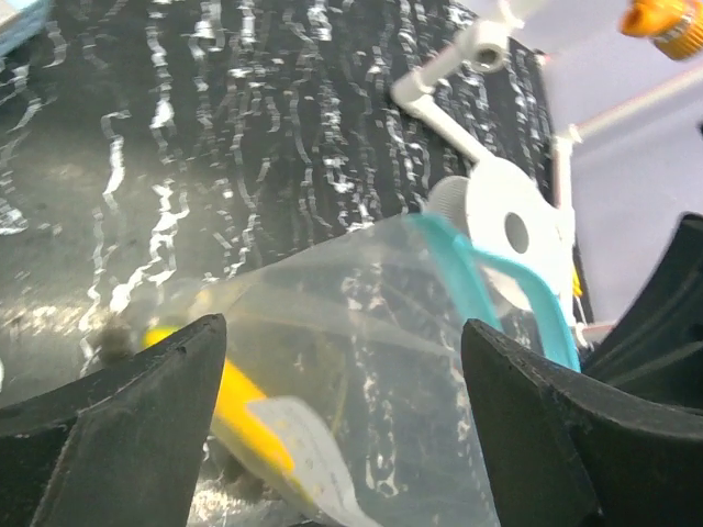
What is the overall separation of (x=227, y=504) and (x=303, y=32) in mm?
480

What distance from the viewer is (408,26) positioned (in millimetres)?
672

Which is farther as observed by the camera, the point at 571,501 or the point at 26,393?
the point at 26,393

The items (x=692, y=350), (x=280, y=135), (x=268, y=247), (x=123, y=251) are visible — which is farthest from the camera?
(x=280, y=135)

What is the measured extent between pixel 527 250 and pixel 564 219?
21.4cm

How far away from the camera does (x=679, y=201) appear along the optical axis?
0.771 metres

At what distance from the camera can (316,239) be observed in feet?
1.549

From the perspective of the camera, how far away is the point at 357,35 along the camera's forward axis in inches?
23.40

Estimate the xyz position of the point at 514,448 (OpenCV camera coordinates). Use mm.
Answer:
(34, 39, 100)

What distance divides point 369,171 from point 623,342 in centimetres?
37.1

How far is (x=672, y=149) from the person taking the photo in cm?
78.2

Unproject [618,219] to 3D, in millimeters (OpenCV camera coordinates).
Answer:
(477, -79, 843)

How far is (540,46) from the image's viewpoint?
3.062 feet

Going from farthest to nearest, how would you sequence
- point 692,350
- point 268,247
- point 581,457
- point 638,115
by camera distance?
point 638,115 > point 268,247 > point 692,350 > point 581,457

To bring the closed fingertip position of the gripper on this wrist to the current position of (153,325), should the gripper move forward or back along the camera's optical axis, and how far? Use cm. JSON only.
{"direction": "forward", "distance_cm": 20.5}

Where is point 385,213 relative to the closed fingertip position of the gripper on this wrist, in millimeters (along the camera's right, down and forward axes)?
(42, -76, 395)

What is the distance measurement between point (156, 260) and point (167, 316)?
0.146 feet

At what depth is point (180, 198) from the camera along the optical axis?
39.2 cm

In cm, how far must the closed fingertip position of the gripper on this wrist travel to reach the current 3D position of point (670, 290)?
16.3

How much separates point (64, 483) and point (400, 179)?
21.24 inches

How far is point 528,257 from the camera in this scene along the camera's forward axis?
593mm

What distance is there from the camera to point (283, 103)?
0.490 meters

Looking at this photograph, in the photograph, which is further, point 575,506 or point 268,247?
point 268,247

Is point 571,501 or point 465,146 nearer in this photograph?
point 571,501

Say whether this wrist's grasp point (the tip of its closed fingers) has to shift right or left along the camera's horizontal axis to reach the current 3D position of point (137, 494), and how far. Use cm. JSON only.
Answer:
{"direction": "left", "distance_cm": 3.6}

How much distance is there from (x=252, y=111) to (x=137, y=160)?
5.11 inches

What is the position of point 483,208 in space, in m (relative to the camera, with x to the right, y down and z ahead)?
(0.155, -0.065, 0.557)
